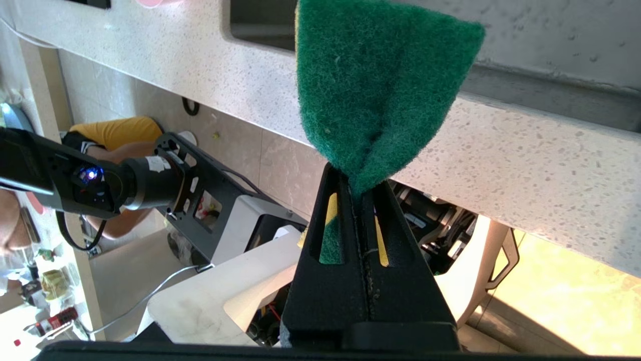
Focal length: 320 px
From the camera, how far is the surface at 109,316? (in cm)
153.8 cm

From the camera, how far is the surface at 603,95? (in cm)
36.8 cm

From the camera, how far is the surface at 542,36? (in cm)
39.1 cm

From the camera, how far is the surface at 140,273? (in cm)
181.8 cm

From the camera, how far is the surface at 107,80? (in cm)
247.0 cm

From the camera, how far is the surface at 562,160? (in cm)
25.6 cm

